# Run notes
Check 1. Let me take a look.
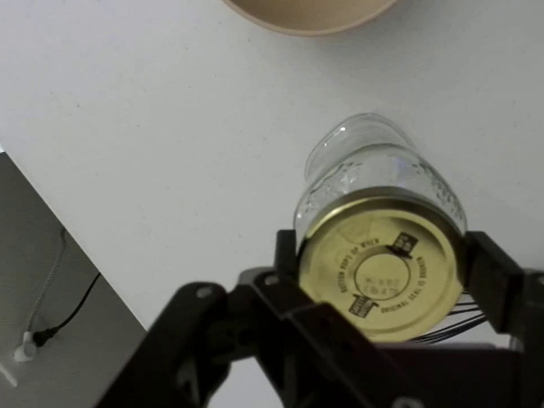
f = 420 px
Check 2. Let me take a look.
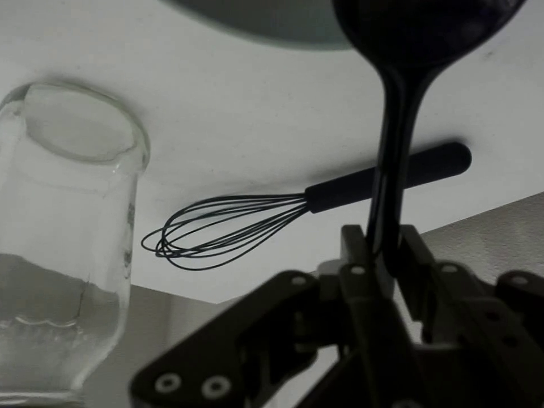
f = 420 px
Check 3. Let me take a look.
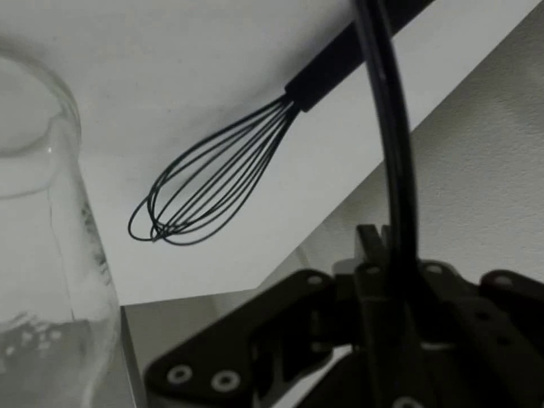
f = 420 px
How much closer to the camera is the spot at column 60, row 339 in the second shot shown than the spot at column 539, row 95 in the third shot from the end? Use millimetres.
106 mm
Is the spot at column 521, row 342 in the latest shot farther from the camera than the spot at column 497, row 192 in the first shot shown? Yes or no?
no
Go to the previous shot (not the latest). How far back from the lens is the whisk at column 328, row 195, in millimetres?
314 mm
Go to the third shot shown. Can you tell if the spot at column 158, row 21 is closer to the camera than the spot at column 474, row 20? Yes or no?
yes
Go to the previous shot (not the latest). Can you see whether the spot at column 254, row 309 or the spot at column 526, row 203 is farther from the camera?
the spot at column 526, row 203
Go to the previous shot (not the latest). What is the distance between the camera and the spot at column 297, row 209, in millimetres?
334 mm
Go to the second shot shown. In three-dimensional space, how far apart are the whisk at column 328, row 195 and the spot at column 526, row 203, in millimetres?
398 mm
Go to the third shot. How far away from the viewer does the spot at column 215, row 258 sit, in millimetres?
449 mm
